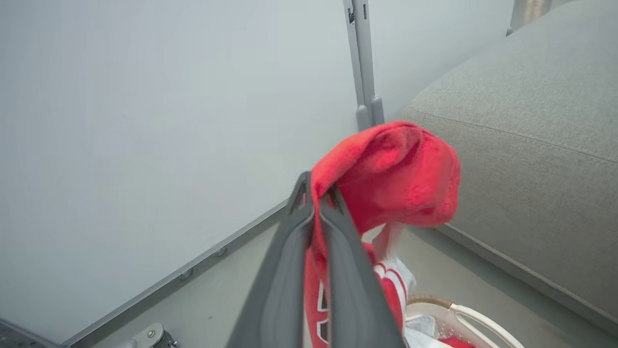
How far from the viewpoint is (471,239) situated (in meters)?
0.449

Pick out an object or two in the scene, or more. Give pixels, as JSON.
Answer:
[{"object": "clothing", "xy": [400, 169]}]

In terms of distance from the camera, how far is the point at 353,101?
69.5 centimetres

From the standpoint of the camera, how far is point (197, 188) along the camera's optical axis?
21.30 inches

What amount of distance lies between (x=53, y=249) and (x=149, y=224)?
174 millimetres

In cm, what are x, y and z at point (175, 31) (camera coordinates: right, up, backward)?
(-24.2, 27.1, -40.3)

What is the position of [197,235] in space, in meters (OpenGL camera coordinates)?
(-0.287, -0.134, -0.589)

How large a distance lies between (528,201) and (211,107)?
22.81 inches

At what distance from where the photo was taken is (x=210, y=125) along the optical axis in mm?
502

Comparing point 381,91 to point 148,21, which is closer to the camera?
point 148,21

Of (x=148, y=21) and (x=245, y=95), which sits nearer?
(x=148, y=21)

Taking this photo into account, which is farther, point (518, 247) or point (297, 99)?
point (297, 99)

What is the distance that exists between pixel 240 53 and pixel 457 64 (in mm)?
867

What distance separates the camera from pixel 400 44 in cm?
70.7

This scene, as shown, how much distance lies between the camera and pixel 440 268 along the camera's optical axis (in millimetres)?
525

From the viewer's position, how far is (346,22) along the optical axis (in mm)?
582

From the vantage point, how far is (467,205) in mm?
409

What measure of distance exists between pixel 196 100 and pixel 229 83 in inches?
3.07
